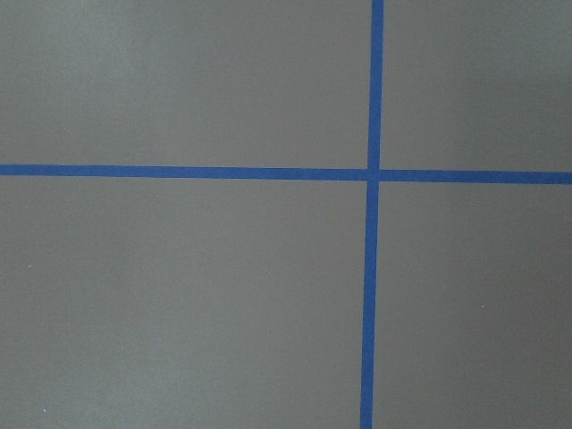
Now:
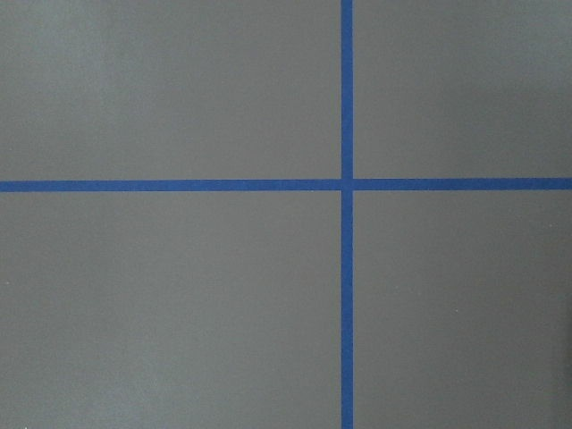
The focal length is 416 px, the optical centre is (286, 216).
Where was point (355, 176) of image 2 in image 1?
[381, 167]
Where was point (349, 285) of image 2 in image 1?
[372, 277]
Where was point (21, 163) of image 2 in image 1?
[46, 146]
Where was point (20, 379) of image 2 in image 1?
[39, 362]
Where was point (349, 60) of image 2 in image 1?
[378, 48]
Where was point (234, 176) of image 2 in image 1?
[258, 164]
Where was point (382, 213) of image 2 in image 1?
[408, 205]
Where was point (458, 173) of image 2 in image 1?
[487, 166]
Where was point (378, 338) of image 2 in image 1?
[400, 332]
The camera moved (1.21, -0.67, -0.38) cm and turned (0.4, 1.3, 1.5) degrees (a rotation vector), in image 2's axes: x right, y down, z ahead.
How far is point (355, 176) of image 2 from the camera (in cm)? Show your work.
Match in image 1: (381, 167)
Lens distortion: small
Without the rotation = (381, 167) rotated by (-0.4, -1.3, -1.5) degrees = (370, 168)
Shift in x = 370 - 355 = 15 px
Pixels from centre = 370 - 286 = 84 px
Depth = (focal length · move right - pixels from centre · move ahead) / shift = (416 · 1.21 - 84 · (-0.38)) / 15 = (503.36 - (-31.92)) / 15 = 535.28 / 15 = 35.7 cm
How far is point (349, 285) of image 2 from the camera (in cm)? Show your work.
Match in image 1: (372, 277)
Lens distortion: small
Without the rotation = (372, 277) rotated by (-0.4, -1.3, -1.5) degrees = (364, 278)
Shift in x = 364 - 349 = 15 px
Pixels from centre = 364 - 286 = 78 px
Depth = (focal length · move right - pixels from centre · move ahead) / shift = (416 · 1.21 - 78 · (-0.38)) / 15 = (503.36 - (-29.64)) / 15 = 533 / 15 = 35.5 cm
